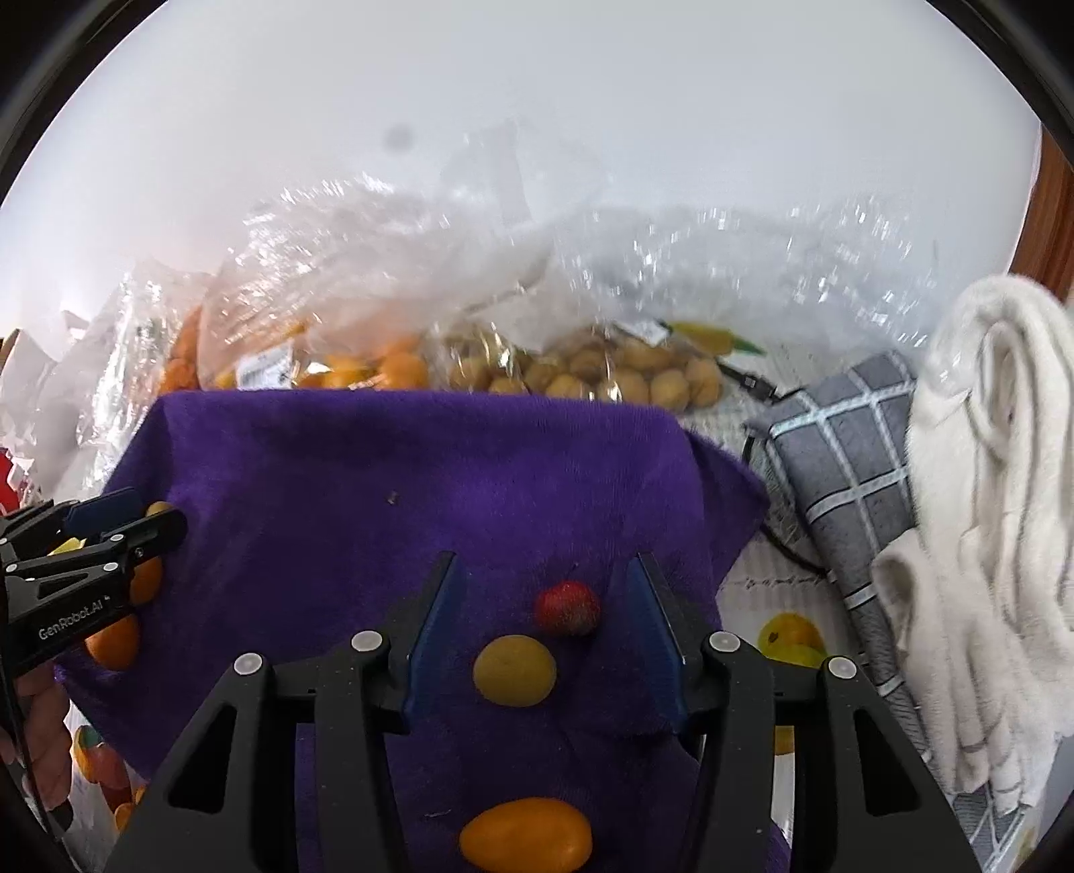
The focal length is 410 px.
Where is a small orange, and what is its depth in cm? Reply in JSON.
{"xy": [404, 371], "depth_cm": 21.5}
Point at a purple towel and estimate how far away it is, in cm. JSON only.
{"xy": [322, 504], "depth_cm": 18.1}
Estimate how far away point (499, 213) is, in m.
0.18
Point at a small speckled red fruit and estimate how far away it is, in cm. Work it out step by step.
Location: (564, 610)
Endpoints: (534, 608), (600, 608)
Span in the image = 600 - 534 = 66 px
Actual span ≈ 2.4 cm
Distance from the camera = focal length · actual span / span in the image = 410 · 2.4 / 66 = 14.9 cm
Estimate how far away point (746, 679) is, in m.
0.06
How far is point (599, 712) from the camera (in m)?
0.12
